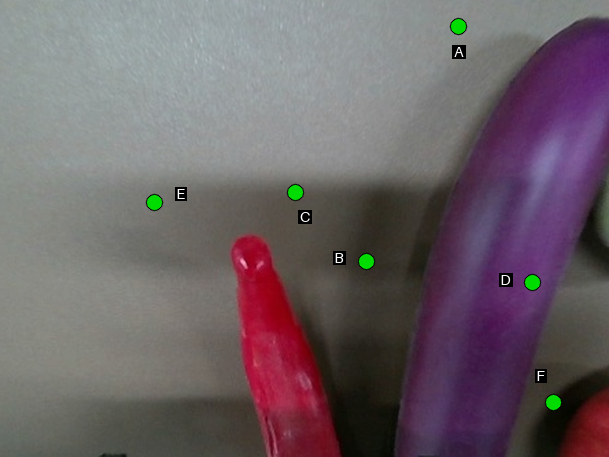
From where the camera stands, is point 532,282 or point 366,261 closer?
point 532,282
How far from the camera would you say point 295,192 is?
roughly 180 mm
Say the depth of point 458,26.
roughly 173 mm
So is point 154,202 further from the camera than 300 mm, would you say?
no
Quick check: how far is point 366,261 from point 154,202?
roughly 75 mm
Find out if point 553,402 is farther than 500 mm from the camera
no
